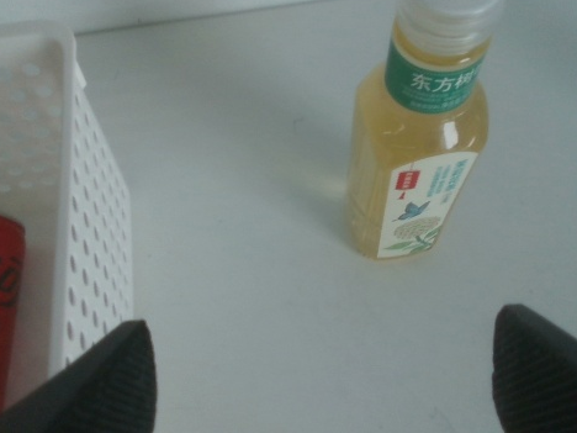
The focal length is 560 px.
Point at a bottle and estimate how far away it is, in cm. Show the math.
Location: (419, 116)
Endpoints: (354, 112), (487, 130)
Size in pixels = √((487 - 354)² + (130 - 112)²) = 134 px
Actual size ≈ 6.1 cm
Distance = focal length × actual size / size in pixels = 560 × 6.1 / 134 = 25.5 cm
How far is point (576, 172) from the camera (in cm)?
39.8
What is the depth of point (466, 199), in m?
0.387
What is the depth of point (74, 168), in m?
0.249
